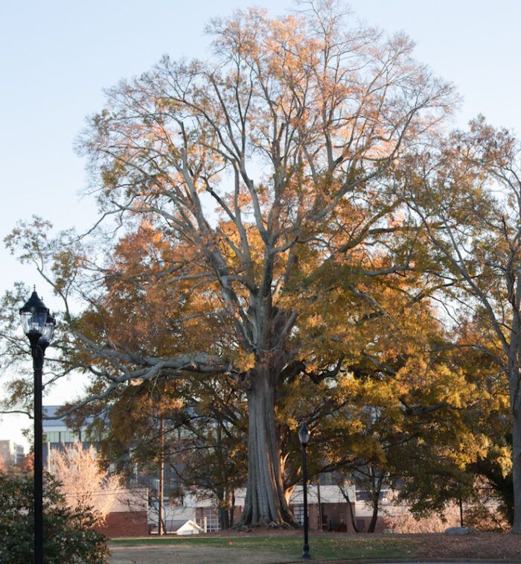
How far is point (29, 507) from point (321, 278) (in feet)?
58.0

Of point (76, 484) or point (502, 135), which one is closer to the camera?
point (502, 135)

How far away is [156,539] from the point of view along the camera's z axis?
27469mm

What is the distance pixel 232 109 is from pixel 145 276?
24.8 feet

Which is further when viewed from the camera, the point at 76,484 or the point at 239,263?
the point at 76,484

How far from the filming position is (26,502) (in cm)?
1383

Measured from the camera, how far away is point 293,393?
106ft

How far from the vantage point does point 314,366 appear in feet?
106

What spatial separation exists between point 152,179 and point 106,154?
2.26m

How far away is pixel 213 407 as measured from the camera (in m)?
39.3

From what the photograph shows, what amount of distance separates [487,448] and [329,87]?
52.1 feet

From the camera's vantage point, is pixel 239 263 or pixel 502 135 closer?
pixel 502 135

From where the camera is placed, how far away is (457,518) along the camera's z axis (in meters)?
60.7

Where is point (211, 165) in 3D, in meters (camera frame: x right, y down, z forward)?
(-2.07, -4.86, 35.38)

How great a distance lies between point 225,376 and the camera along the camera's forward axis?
38281 mm

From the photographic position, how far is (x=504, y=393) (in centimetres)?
3391

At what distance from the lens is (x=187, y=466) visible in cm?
4300

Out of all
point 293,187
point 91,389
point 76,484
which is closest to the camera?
point 293,187

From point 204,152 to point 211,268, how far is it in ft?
17.0

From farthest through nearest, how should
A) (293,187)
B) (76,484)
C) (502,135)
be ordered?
(76,484)
(293,187)
(502,135)

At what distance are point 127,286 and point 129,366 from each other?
374cm

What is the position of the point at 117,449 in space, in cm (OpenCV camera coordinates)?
(-654, 765, 3862)

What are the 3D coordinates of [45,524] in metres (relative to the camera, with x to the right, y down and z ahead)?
(-3.47, 3.91, 13.66)
